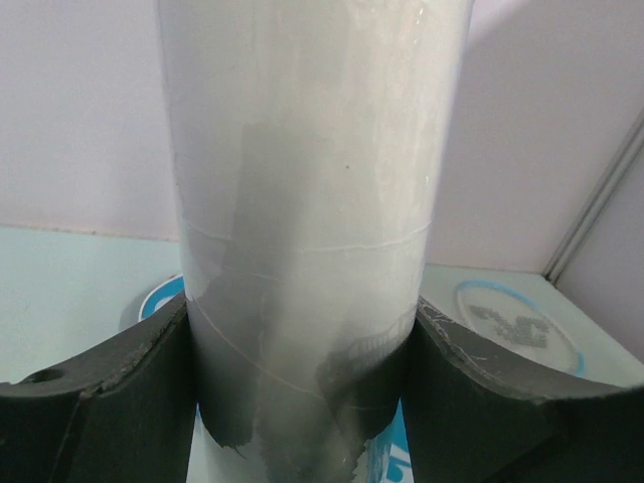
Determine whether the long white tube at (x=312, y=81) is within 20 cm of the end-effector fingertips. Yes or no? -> Yes.
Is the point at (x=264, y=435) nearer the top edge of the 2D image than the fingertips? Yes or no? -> No.
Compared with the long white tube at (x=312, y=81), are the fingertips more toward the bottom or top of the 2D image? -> Bottom.
